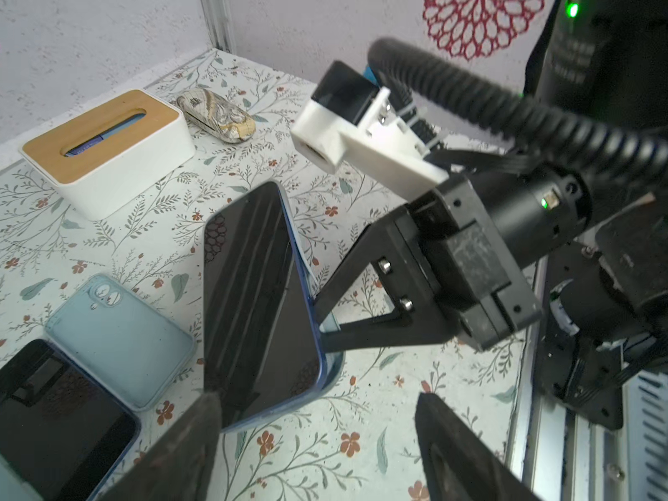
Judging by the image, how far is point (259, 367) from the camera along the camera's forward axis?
0.157 meters

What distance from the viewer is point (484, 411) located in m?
0.268

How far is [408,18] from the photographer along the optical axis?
0.478 m

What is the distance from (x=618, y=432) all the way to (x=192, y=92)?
0.665m

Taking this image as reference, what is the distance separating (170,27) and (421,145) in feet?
2.228

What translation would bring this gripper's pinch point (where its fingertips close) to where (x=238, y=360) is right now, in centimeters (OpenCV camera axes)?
(-5.3, 1.2, 7.0)

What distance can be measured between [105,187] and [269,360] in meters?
0.333

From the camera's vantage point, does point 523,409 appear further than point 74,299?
No

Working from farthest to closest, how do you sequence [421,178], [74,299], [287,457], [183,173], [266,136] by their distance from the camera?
[266,136] > [183,173] > [74,299] > [287,457] > [421,178]

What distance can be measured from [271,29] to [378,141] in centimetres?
64.2

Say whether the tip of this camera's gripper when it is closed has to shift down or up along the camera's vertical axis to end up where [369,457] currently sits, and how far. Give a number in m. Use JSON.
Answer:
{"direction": "down", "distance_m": 0.115}

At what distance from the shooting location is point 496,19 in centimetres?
42.7

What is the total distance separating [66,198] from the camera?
0.321 m

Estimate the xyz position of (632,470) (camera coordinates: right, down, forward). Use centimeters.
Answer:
(24.8, 17.0, 24.6)

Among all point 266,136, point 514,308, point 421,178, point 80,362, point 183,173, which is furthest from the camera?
point 266,136

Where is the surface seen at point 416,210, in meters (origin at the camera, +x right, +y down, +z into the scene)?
(0.040, -0.019, 0.139)

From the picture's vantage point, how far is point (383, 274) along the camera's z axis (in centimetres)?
14.4

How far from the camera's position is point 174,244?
13.40 inches

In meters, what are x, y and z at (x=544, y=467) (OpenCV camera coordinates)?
(0.178, 0.172, 0.247)

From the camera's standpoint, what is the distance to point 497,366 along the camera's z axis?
29.1 centimetres

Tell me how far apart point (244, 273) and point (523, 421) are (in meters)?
0.280

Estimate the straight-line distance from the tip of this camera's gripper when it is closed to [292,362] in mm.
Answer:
57

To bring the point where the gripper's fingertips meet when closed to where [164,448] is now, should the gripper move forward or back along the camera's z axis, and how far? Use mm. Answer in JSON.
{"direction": "back", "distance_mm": 31}

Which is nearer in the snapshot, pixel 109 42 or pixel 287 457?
pixel 287 457

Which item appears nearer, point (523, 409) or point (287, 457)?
point (287, 457)

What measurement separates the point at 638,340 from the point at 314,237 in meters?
0.339

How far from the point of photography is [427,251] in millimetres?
133
